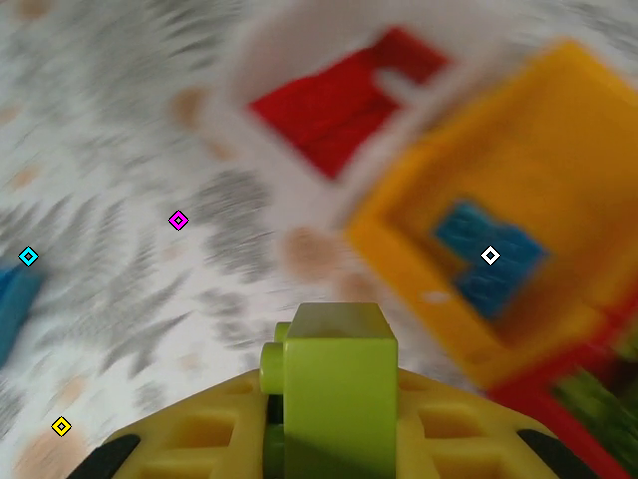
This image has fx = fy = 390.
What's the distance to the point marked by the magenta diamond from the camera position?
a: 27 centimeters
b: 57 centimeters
a: 27 centimeters
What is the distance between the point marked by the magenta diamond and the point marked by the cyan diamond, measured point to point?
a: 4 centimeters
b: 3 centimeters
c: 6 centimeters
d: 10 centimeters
d: 10 centimeters
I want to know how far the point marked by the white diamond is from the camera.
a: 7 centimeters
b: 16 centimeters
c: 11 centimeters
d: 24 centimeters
d: 24 centimeters
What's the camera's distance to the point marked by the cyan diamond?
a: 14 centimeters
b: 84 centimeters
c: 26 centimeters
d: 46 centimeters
c: 26 centimeters
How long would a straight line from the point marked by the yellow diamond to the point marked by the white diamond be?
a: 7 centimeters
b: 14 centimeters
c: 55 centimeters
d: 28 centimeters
d: 28 centimeters
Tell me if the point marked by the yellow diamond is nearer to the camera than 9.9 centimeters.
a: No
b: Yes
a: No
